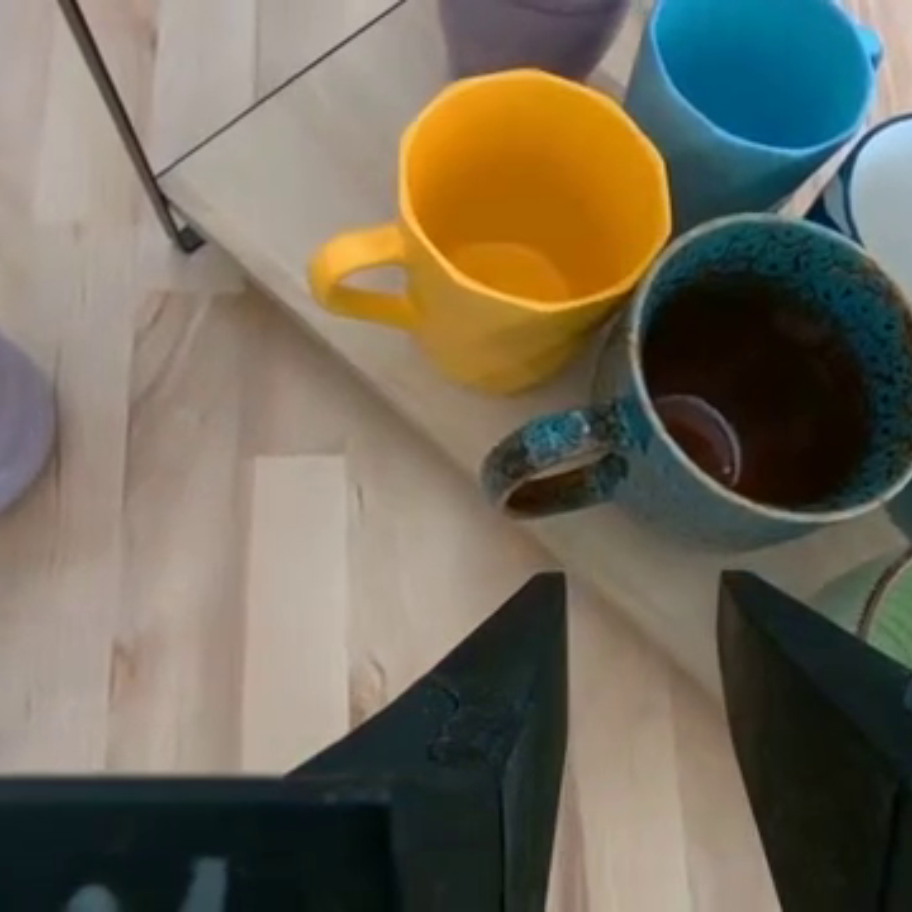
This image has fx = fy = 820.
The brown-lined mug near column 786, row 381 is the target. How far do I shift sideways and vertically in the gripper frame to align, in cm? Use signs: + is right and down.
7.0, 2.6

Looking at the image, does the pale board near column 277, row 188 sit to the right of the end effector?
no

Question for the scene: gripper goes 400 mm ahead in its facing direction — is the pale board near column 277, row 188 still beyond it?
no

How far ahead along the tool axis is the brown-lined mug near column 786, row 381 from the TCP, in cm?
20.7

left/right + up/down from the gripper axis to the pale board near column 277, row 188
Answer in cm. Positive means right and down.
-13.8, -4.1

